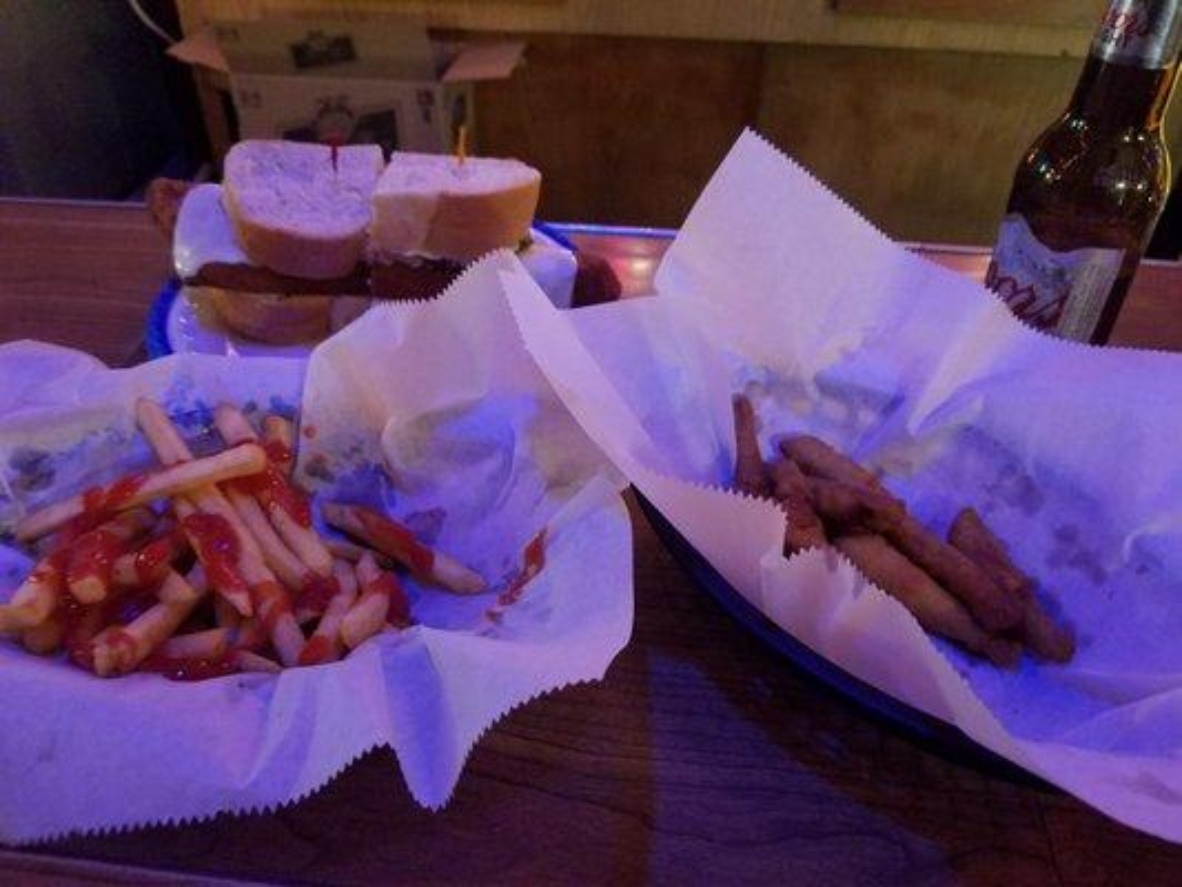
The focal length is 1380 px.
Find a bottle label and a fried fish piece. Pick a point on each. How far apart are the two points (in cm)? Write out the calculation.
Bottle label: at (1052, 280), depth ≈ 62.7 cm
Fried fish piece: at (923, 597), depth ≈ 51.4 cm
Difference across the image ≈ 15.7 cm
Depth difference = 62.7 − 51.4 = 11.3 cm
Distance = √(difference across the image² + depth difference²) = √(15.7² + 11.3²) = 19.3 cm
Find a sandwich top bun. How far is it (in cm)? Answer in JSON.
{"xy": [451, 207], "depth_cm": 70.4}
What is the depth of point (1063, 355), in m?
0.568
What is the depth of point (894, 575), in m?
0.519
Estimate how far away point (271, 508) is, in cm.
54.3
